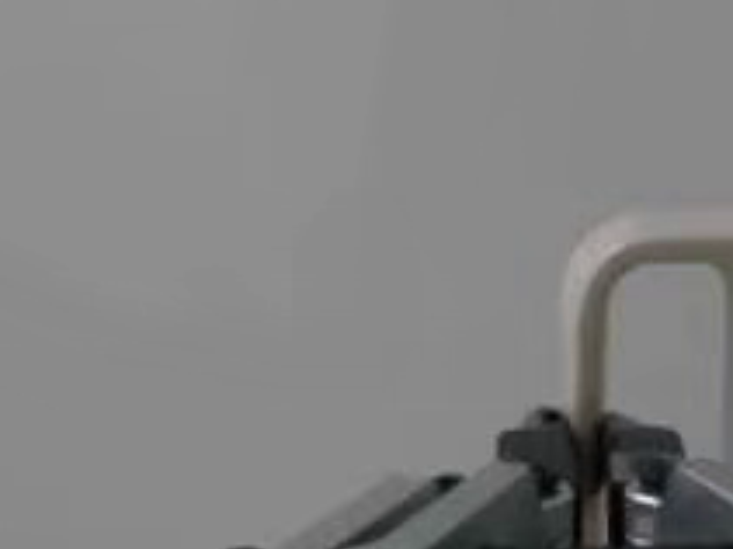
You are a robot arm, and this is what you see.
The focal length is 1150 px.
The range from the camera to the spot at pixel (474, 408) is 602mm.
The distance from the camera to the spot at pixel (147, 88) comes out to 601mm.
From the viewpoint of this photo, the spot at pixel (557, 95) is 552mm away.
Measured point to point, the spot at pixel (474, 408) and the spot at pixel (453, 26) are 197mm apart.
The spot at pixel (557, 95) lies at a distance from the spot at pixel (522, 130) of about 24mm.
